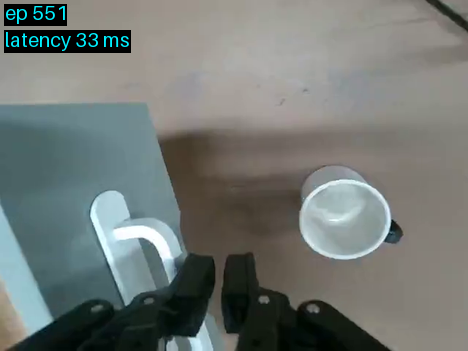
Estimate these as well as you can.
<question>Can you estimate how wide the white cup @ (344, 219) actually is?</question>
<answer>3.7 inches</answer>
